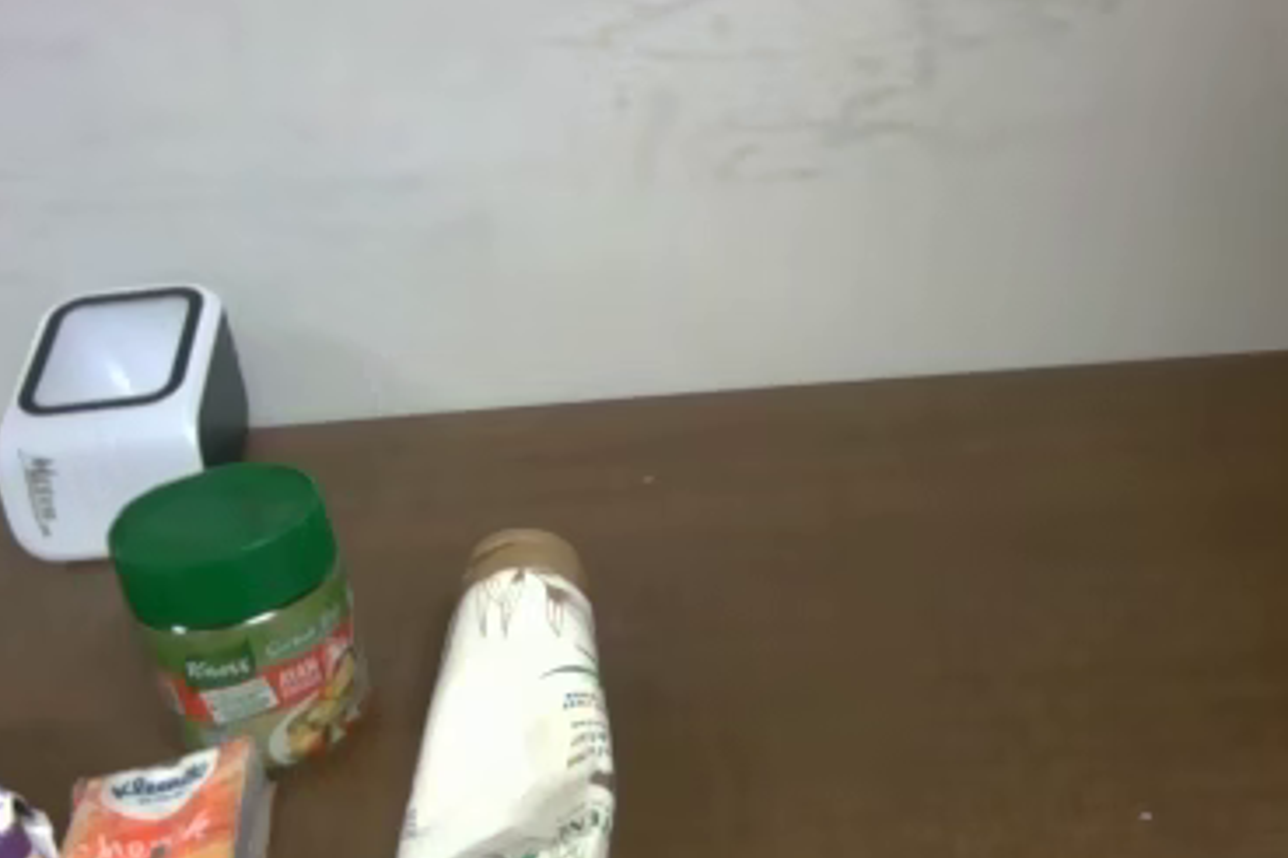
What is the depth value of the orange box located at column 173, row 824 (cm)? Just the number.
32.1
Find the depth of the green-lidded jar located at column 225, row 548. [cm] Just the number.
34.0
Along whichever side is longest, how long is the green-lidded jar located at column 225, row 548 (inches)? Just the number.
3.9
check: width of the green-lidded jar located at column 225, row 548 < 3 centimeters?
no
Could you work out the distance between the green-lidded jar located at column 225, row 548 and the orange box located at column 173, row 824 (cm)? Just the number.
8.1
